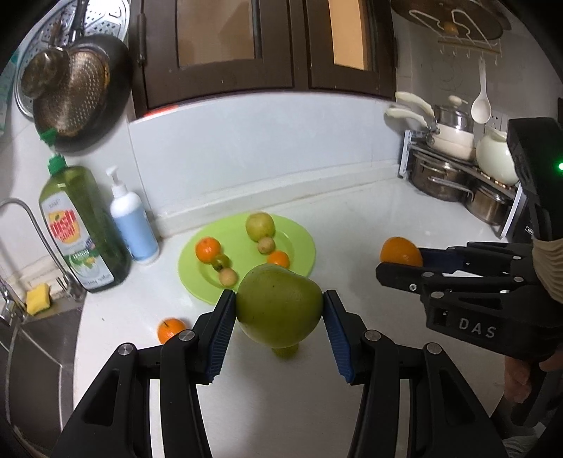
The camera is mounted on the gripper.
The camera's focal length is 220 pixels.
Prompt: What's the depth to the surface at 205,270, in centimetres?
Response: about 32.3 cm

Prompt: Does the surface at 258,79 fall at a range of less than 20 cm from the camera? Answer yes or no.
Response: no

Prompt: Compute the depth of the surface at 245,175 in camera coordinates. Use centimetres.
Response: about 44.3 cm

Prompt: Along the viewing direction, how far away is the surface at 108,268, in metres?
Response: about 0.281 m

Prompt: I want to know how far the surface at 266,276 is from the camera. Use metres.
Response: about 0.107 m

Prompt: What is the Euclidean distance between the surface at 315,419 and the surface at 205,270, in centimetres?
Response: about 25.9 cm

